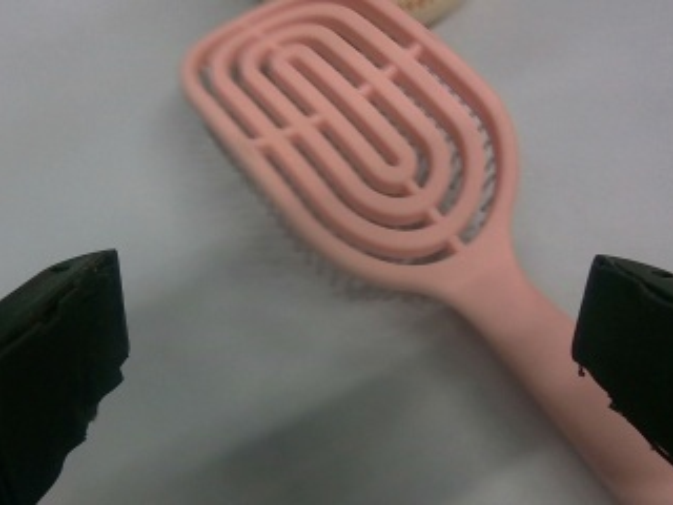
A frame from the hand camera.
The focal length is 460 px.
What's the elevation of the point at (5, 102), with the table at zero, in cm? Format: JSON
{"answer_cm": 0.0}
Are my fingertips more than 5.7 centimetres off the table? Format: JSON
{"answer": false}
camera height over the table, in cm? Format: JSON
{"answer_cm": 14.1}
